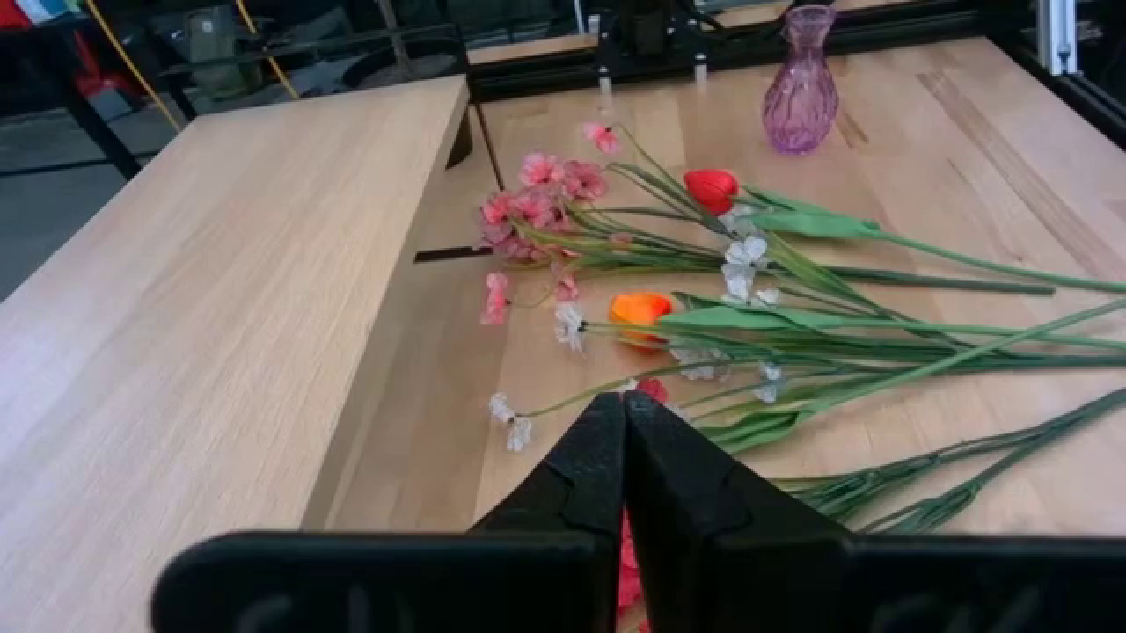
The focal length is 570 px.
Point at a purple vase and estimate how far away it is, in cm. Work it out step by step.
Location: (799, 104)
Endpoints: (779, 73), (835, 87)
Size in the image = sqrt((835 - 779)^2 + (87 - 73)^2) = 58 px
Physical size ≈ 4.7 cm
Distance = focal length * physical size / size in the image = 570 * 4.7 / 58 = 46.2 cm
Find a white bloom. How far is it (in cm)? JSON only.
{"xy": [569, 313], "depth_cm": 37.1}
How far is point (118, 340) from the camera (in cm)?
22.2
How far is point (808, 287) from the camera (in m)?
0.377
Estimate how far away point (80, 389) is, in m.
0.204
